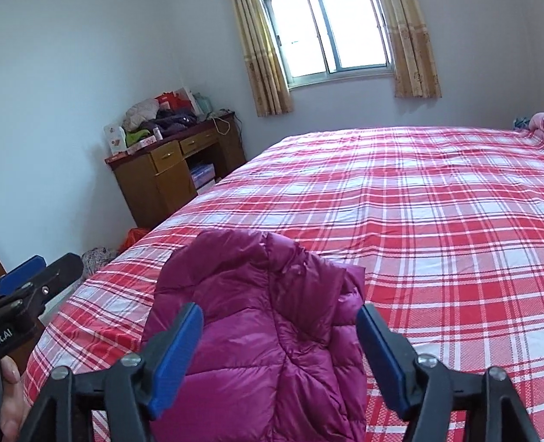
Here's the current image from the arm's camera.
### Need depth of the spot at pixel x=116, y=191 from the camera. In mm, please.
2010

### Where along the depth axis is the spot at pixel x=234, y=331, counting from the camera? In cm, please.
22.1

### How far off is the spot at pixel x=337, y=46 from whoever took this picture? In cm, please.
192.0

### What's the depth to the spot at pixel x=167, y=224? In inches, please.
30.3

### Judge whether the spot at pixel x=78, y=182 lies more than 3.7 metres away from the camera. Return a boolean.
false

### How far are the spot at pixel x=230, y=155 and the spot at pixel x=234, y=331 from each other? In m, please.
2.440

